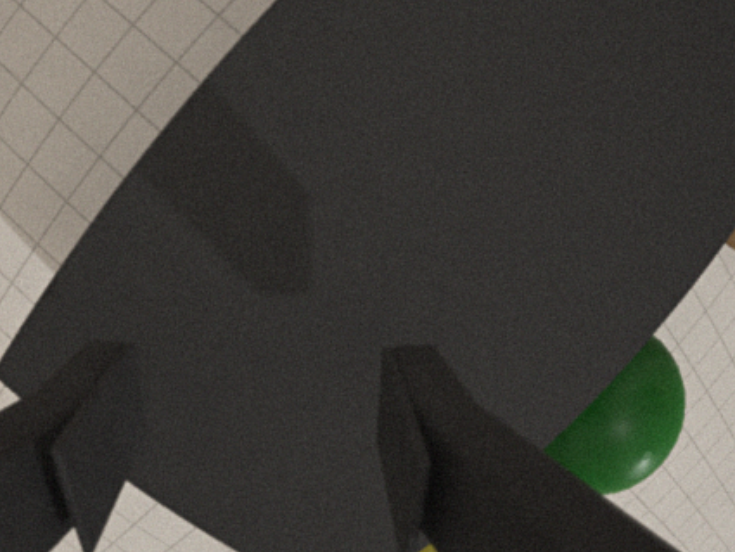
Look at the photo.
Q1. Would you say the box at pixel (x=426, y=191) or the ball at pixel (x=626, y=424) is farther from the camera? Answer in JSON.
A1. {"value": "ball"}

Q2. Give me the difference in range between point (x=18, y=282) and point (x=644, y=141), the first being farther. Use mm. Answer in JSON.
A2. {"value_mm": 52}

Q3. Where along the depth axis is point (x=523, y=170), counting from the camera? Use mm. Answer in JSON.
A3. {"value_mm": 112}

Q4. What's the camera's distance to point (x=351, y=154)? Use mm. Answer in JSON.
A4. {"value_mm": 106}

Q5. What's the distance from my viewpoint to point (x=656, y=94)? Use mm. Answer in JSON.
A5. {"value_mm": 111}

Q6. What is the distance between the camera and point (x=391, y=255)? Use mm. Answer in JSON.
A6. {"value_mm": 114}

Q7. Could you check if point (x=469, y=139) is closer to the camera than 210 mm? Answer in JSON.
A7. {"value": true}

